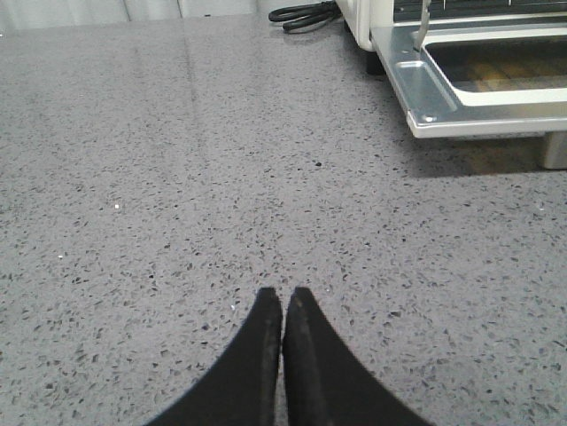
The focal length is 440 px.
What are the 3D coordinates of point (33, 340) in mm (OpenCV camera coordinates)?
(-98, 57, 173)

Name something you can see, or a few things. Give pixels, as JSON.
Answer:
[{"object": "black cord", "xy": [305, 13]}]

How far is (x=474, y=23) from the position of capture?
341mm

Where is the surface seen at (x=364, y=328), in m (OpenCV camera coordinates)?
(0.031, 0.051, 0.166)

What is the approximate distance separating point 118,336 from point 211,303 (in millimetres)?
37

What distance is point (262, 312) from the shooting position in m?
0.096

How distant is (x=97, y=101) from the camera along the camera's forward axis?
1.227 feet

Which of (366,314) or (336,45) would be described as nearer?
(366,314)

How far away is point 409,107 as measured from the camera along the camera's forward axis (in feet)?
0.780

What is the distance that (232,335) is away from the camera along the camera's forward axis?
16.8 centimetres

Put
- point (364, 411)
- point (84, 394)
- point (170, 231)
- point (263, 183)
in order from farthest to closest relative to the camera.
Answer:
point (263, 183)
point (170, 231)
point (84, 394)
point (364, 411)

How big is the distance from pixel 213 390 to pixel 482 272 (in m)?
0.151

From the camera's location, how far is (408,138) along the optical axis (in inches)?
11.21

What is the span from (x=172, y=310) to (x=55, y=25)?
0.589 m

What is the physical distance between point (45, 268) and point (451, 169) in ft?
0.714

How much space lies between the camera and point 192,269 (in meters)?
0.199

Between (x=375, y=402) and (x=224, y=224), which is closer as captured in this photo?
(x=375, y=402)

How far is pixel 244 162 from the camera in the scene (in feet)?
0.898
